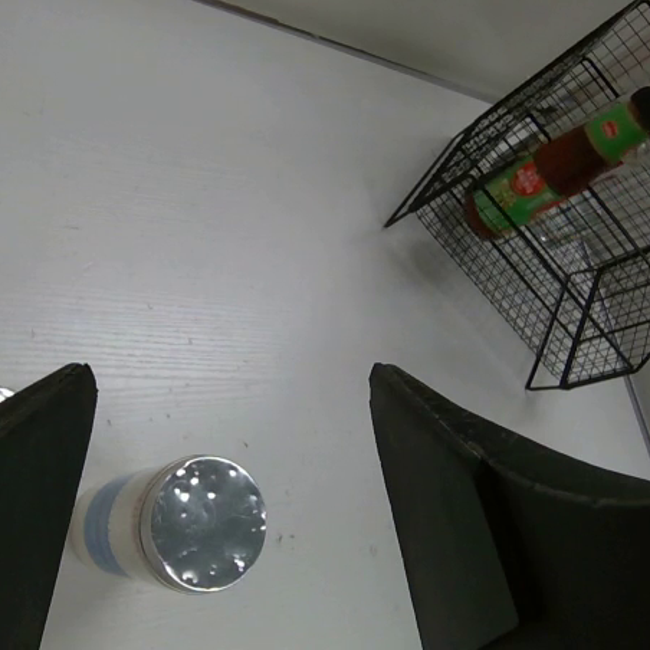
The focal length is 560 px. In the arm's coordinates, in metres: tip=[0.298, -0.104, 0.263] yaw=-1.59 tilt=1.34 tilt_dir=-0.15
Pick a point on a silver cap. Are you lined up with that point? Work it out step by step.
Silver cap: pixel (202, 531)
Going straight down, the gripper lands at: (52, 485)
Gap right in the picture: about 0.040 m
Gap up in the picture: about -0.034 m
Picture right, in the arm's axes = (cos(yaw), sin(yaw)) = (cos(-1.59), sin(-1.59)) = (-0.019, -1.000)
Picture up, in the arm's axes = (-sin(yaw), cos(yaw)) = (1.000, -0.019)
Move = gap right * picture right + gap up * picture up = 0.040 * (-0.019, -1.000) + (-0.034) * (1.000, -0.019) = (-0.035, -0.039) m
New position = tip + move = (0.298, -0.104) + (-0.035, -0.039) = (0.263, -0.143) m
Distance to move = sqrt((-0.035)^2 + (-0.039)^2) = 0.052 m
Lined up (within 0.02 m)? 0.052 >= 0.02, so no
